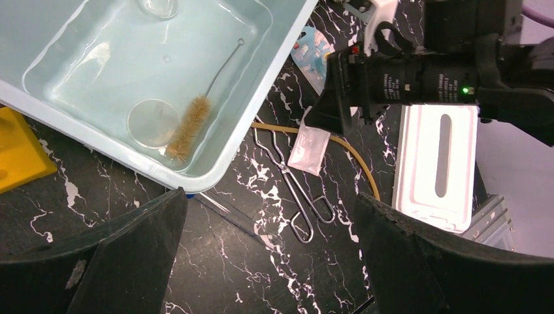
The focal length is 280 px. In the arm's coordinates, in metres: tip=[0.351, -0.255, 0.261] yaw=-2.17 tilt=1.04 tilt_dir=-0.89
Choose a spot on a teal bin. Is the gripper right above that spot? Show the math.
Teal bin: at (216, 167)
Going straight down, the gripper lands at: (188, 190)
Gap right in the picture ~ -0.002 m
Gap up in the picture ~ 0.021 m
Picture right, in the arm's axes = (cos(yaw), sin(yaw)) = (cos(-2.17), sin(-2.17)) = (-0.564, -0.826)
Picture up, in the arm's axes = (-sin(yaw), cos(yaw)) = (0.826, -0.564)
Move = gap right * picture right + gap up * picture up = -0.002 * (-0.564, -0.826) + 0.021 * (0.826, -0.564) = (0.018, -0.010) m
Target = tip + move = (0.351, -0.255) + (0.018, -0.010) = (0.369, -0.265) m
Length of the move = sqrt(0.018**2 + (-0.010)**2) = 0.021 m
Lined up (within 0.02 m)? 0.021 >= 0.02, so no
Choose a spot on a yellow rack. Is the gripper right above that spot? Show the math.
Yellow rack: at (16, 150)
Going straight down, the gripper lands at: (188, 190)
Gap right in the picture ~ -0.173 m
Gap up in the picture ~ 0.040 m
Picture right, in the arm's axes = (cos(yaw), sin(yaw)) = (cos(-2.17), sin(-2.17)) = (-0.564, -0.826)
Picture up, in the arm's axes = (-sin(yaw), cos(yaw)) = (0.826, -0.564)
Move = gap right * picture right + gap up * picture up = -0.173 * (-0.564, -0.826) + 0.040 * (0.826, -0.564) = (0.131, 0.120) m
Target = tip + move = (0.351, -0.255) + (0.131, 0.120) = (0.482, -0.135) m
Length of the move = sqrt(0.131**2 + 0.120**2) = 0.178 m
Lined up (within 0.02 m)? 0.178 >= 0.02, so no
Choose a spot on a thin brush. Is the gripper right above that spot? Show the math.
Thin brush: at (191, 124)
Going straight down, the gripper lands at: (188, 190)
Gap right in the picture ~ -0.001 m
Gap up in the picture ~ 0.082 m
Picture right, in the arm's axes = (cos(yaw), sin(yaw)) = (cos(-2.17), sin(-2.17)) = (-0.564, -0.826)
Picture up, in the arm's axes = (-sin(yaw), cos(yaw)) = (0.826, -0.564)
Move = gap right * picture right + gap up * picture up = -0.001 * (-0.564, -0.826) + 0.082 * (0.826, -0.564) = (0.068, -0.045) m
Target = tip + move = (0.351, -0.255) + (0.068, -0.045) = (0.419, -0.300) m
Length of the move = sqrt(0.068**2 + (-0.045)**2) = 0.082 m
Lined up (within 0.02 m)? 0.082 >= 0.02, so no
